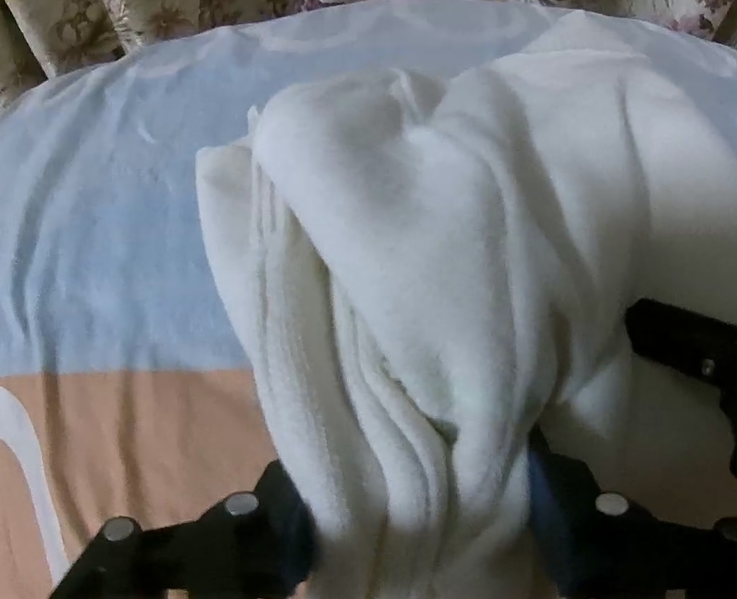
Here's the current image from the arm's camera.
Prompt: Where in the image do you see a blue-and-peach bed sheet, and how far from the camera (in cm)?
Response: <71, 282>, 17.3 cm

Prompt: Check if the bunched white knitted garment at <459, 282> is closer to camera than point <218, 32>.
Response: Yes

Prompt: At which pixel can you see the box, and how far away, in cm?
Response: I'd need a view that shows the box, and this one doesn't.

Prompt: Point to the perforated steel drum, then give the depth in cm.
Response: The camera can't see the perforated steel drum from here.

